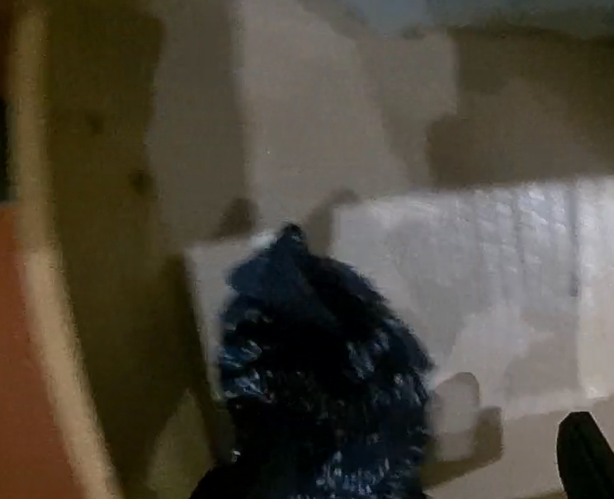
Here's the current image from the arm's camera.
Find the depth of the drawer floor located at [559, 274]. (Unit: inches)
5.9 in

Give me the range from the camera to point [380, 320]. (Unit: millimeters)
140 mm

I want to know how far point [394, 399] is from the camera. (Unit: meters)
0.139 m

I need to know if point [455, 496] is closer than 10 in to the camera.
yes

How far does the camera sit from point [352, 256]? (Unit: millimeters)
157 mm

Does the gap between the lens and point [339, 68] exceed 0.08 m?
yes

